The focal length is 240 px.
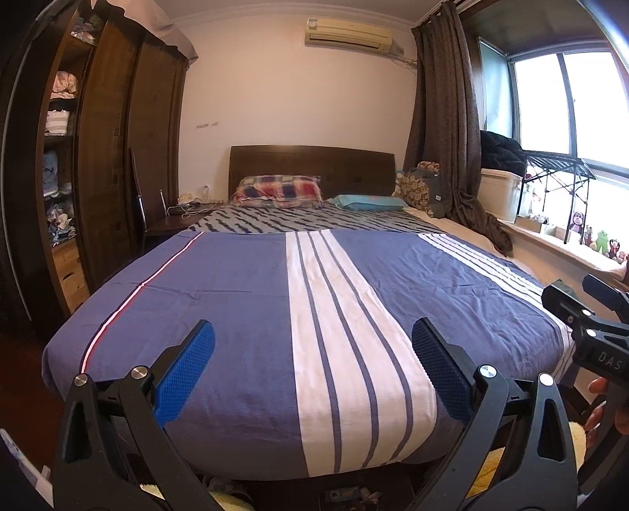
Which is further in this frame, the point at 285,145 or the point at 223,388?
the point at 285,145

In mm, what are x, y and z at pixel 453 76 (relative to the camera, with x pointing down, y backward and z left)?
(-1290, -1188, -1004)

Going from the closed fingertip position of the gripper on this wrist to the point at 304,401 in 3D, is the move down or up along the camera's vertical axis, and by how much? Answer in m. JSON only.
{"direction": "down", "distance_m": 0.159}

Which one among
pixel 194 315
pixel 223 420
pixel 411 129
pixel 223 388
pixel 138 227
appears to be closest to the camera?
pixel 223 420

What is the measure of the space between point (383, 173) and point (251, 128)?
1266mm

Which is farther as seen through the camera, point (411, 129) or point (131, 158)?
point (411, 129)

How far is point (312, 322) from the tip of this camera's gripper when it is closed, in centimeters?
32.6

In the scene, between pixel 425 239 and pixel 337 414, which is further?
pixel 425 239

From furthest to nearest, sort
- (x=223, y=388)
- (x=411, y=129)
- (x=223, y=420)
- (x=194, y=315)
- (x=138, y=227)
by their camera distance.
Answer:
(x=411, y=129) → (x=138, y=227) → (x=194, y=315) → (x=223, y=388) → (x=223, y=420)

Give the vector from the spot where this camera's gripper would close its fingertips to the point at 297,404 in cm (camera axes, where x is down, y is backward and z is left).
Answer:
(16.2, -14.1, 2.3)

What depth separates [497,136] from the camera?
120.5 cm

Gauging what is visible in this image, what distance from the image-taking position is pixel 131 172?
121.4cm

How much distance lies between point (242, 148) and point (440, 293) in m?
1.935

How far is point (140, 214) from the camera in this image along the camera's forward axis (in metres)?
1.306

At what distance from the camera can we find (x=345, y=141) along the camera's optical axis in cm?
200.7

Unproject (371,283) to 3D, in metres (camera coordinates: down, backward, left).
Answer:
(0.077, -0.599, -0.142)

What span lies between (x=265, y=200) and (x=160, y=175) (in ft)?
3.210

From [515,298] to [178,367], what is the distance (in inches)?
30.45

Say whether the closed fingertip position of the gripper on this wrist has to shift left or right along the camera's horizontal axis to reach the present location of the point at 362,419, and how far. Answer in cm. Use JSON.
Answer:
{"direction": "right", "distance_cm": 6.3}

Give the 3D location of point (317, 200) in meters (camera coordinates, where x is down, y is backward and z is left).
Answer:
(-0.374, -1.695, -0.011)

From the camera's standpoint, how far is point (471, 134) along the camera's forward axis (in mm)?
1253

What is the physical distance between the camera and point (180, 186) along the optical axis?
198.3 centimetres

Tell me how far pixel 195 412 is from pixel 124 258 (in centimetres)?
155.3

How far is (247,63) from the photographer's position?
5.470ft

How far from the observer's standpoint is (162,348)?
1.072ft

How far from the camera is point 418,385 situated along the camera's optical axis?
291mm

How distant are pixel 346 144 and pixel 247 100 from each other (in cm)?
100.0
